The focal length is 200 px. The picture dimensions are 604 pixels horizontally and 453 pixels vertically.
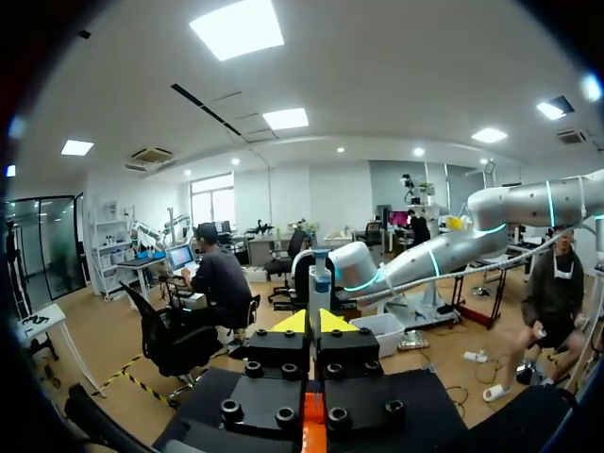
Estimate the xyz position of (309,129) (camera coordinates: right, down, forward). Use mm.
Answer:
(-37, -1824, 3092)

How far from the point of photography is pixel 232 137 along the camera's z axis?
2.96 meters

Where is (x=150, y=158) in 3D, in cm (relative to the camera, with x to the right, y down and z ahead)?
(-311.0, -151.3, 272.0)

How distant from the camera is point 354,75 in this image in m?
1.55

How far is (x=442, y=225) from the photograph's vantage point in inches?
175.59

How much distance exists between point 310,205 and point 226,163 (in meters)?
2.31

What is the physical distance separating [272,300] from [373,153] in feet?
12.42

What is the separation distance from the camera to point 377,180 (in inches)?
195.41

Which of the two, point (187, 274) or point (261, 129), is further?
point (261, 129)

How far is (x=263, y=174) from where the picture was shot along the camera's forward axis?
4.98 metres

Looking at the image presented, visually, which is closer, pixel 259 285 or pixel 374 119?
pixel 374 119

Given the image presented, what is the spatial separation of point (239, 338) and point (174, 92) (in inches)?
104.01

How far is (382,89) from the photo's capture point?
1778 millimetres

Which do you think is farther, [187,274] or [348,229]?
[348,229]

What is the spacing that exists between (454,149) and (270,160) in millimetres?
4351

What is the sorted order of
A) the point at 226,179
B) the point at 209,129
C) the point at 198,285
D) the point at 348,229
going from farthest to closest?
the point at 226,179 → the point at 348,229 → the point at 209,129 → the point at 198,285

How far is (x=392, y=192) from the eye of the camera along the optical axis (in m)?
4.97

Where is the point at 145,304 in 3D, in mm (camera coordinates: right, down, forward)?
(-765, 316, 650)

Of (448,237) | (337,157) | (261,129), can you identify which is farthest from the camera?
(337,157)

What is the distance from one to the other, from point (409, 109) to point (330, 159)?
2.71 metres

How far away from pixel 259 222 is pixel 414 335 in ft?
12.40

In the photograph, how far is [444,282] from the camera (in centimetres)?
277.5

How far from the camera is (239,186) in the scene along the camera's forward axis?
505.8cm
